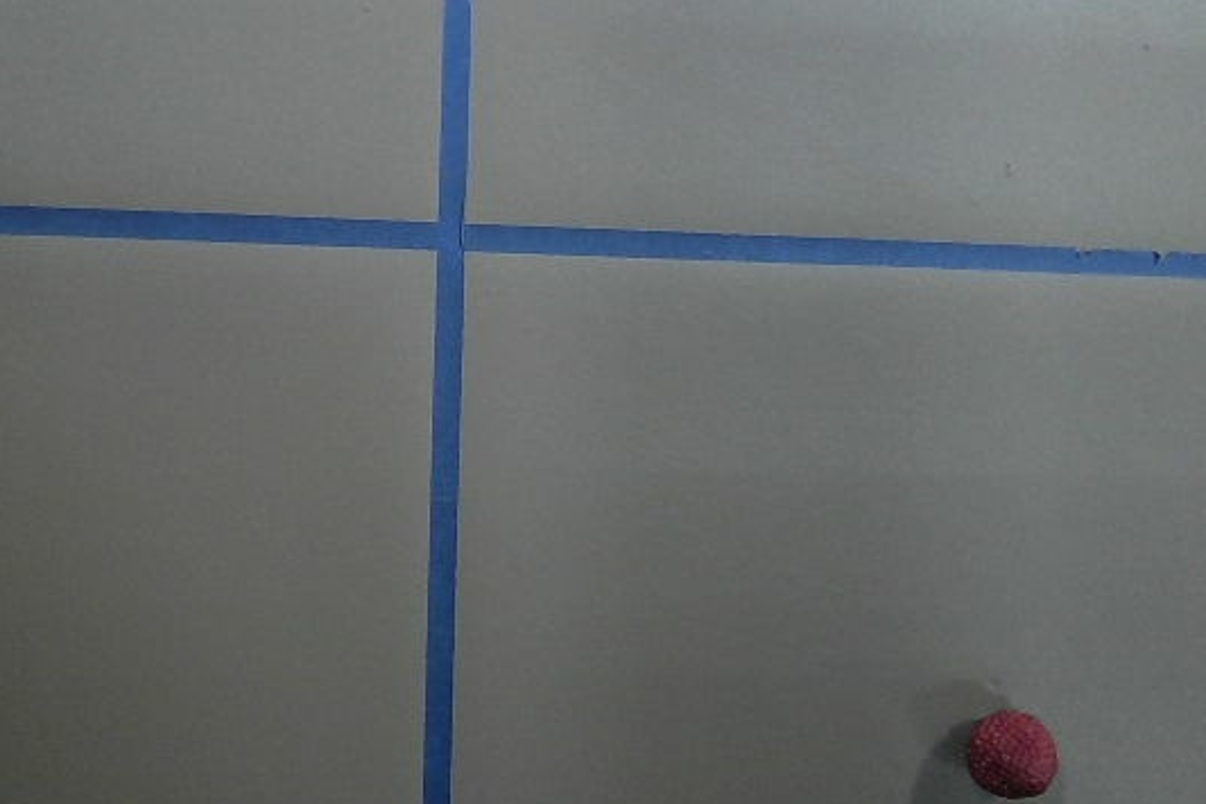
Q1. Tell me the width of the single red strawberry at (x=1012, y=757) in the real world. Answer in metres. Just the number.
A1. 0.030

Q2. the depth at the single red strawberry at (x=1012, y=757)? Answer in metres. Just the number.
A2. 0.364

